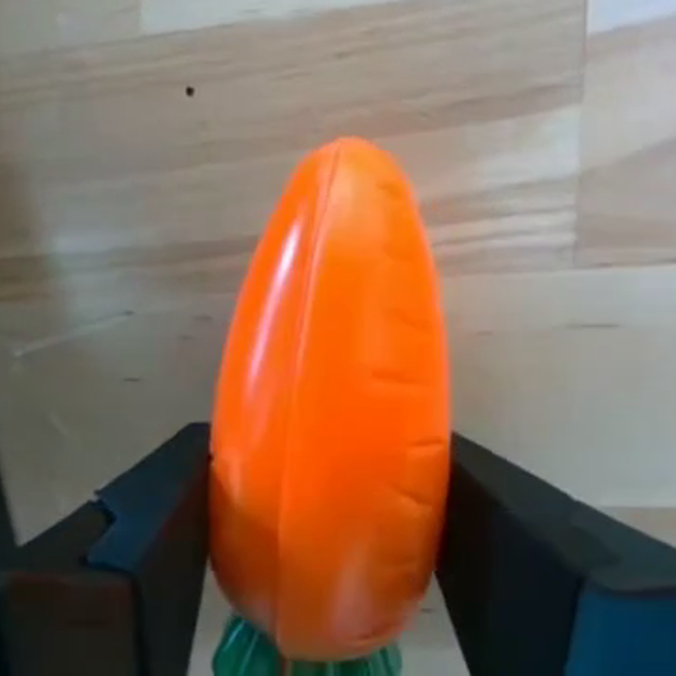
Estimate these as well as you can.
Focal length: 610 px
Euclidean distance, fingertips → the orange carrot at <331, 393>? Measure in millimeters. My estimate: 34 mm.
